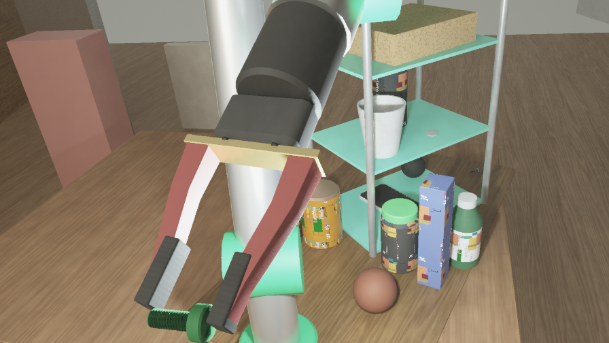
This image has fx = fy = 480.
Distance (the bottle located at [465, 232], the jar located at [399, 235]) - 10.6 cm
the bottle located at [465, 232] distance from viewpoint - 76.4 cm
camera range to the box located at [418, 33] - 73.1 cm
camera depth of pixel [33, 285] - 87.0 cm
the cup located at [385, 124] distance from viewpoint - 77.4 cm
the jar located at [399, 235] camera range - 75.9 cm
